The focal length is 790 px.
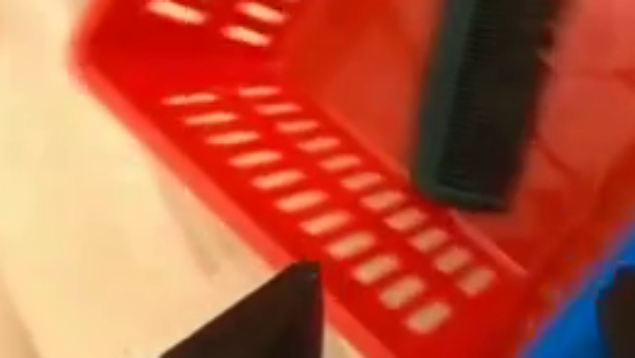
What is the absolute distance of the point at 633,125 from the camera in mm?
175

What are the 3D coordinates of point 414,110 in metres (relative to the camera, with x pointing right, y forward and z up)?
(0.024, 0.197, 0.017)

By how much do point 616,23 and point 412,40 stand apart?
49 mm

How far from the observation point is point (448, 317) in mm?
161

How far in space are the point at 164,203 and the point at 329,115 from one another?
2.34 inches

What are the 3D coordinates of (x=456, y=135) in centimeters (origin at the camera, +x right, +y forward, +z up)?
(3.2, 18.4, 1.0)

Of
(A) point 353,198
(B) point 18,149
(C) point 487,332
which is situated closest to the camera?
(C) point 487,332

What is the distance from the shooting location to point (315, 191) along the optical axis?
180 millimetres

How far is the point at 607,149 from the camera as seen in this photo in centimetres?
17.8

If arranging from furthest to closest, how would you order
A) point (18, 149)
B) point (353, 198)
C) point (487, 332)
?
point (18, 149)
point (353, 198)
point (487, 332)

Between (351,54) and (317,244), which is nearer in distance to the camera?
(317,244)

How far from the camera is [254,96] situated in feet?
0.659

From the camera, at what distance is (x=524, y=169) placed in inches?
7.34

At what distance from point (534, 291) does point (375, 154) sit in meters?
0.051

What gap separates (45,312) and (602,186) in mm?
174

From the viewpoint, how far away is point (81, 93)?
0.816 ft

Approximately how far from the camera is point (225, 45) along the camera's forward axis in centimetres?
20.1

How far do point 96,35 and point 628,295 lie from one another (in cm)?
12.7

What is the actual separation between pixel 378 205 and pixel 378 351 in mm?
49

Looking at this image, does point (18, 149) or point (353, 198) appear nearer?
point (353, 198)

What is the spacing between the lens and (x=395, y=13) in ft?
0.654

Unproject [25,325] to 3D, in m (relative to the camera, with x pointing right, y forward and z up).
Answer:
(-0.091, 0.263, -0.046)

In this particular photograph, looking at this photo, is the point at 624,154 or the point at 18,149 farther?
the point at 18,149
